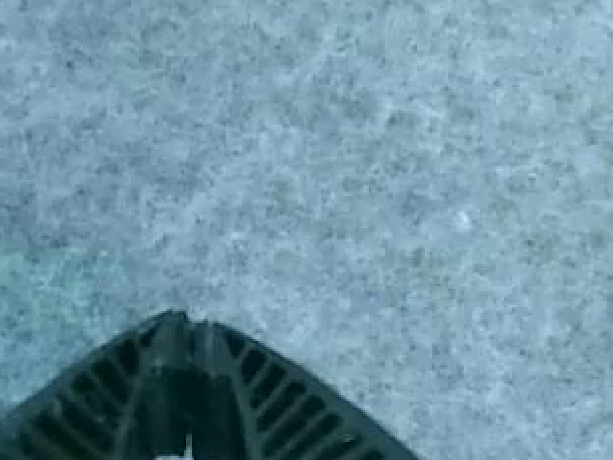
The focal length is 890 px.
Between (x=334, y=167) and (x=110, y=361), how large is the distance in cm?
5.4

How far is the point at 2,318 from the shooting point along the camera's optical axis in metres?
0.139

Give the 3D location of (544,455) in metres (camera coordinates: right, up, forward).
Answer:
(0.038, -0.036, 0.150)

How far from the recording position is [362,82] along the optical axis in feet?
0.505

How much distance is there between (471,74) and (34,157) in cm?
7.6

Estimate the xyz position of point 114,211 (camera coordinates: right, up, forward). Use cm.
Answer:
(-3.1, 0.3, 14.5)

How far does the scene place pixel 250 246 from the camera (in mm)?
147

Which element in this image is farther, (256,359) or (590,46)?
(590,46)

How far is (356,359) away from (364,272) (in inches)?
0.56

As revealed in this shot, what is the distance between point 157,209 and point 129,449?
5.3cm

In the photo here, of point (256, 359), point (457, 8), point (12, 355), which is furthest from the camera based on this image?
point (457, 8)

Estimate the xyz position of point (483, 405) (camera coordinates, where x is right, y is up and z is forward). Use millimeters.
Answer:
(29, -28, 149)

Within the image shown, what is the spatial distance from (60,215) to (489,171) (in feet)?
0.238

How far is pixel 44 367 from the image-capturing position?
13.9 cm

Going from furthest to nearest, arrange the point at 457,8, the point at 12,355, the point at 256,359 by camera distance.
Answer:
the point at 457,8 > the point at 12,355 > the point at 256,359

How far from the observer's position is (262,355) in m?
0.117

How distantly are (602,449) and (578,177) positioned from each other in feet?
0.148

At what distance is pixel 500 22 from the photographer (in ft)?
0.526

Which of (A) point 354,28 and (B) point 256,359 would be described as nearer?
(B) point 256,359

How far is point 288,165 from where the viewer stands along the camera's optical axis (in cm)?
15.0

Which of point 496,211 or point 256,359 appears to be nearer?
point 256,359

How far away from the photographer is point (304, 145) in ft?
0.494

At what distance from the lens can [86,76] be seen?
0.484ft
